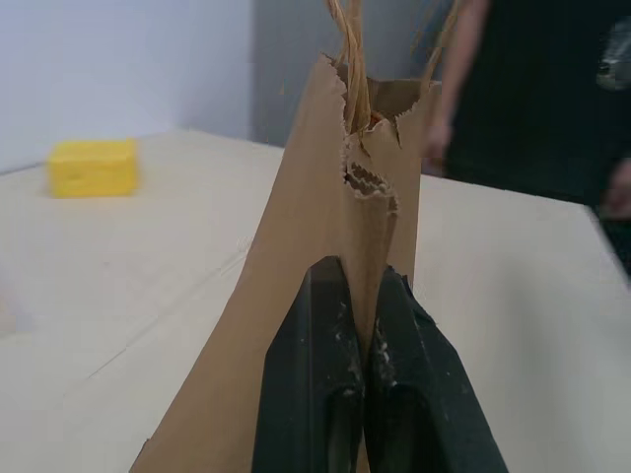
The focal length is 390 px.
Q1. How far does pixel <542, 335> lie from the point of view of this shot? A rough figure will do.
A1. It's about 316 mm away.

Q2. pixel <231, 39> vs pixel <381, 372>, which is further away
A2. That's pixel <231, 39>.

Q3. Say whether pixel <175, 306> sits closer to the lens than pixel <591, 176> does.
A3. yes

